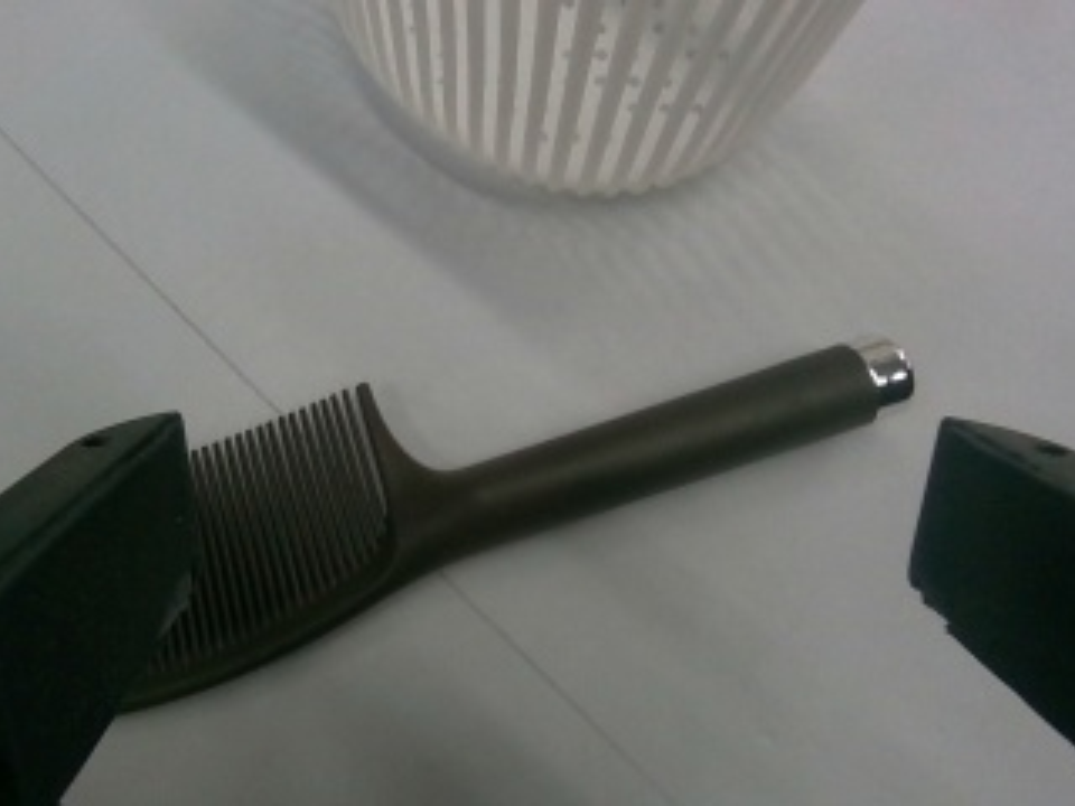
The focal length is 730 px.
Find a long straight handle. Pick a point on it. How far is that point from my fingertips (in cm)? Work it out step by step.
Where the fingertips would meet: pixel (540, 444), depth ≈ 11.2 cm
Long straight handle: pixel (821, 394), depth ≈ 15.5 cm
Ahead = object depth - fingertip depth = 15.5 - 11.2 = 4.3 cm
Right of the fingertips ≈ 6.3 cm
Down from the fingertips ≈ -0.8 cm
Distance = √(ahead² + right² + down²) = √(4.3² + 6.3² + (-0.8)²) = 7.7 cm
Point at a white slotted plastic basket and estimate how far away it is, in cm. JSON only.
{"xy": [599, 92], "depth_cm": 13.8}
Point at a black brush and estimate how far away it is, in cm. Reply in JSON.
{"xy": [334, 518], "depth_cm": 16.0}
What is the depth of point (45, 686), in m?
0.063
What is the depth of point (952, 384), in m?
0.173
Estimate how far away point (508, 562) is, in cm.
16.5
